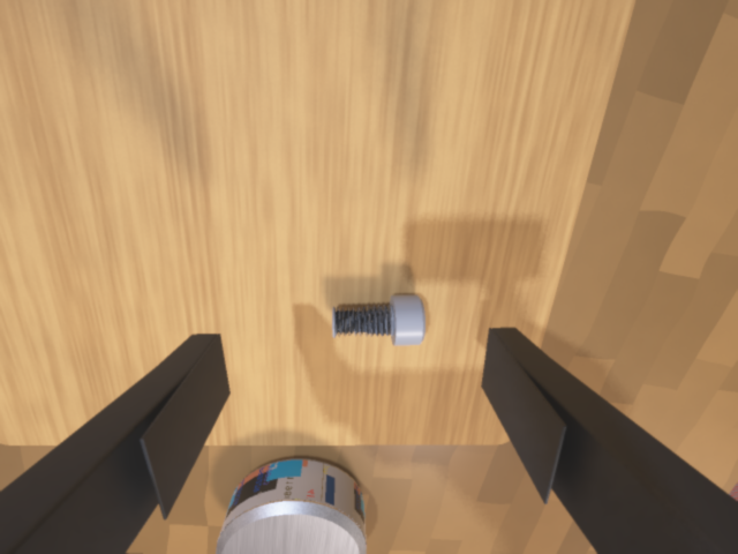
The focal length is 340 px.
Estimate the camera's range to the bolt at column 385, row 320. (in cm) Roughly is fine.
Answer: ~16 centimeters.
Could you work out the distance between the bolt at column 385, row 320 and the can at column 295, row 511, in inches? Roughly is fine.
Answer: ~5 inches.
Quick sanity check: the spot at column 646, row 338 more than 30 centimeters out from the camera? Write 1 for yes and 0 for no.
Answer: 0
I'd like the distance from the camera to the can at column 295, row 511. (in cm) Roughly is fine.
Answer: ~18 centimeters.
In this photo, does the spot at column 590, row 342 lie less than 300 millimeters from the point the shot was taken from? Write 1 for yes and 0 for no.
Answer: 1
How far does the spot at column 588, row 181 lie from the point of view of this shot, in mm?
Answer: ~166 millimeters.
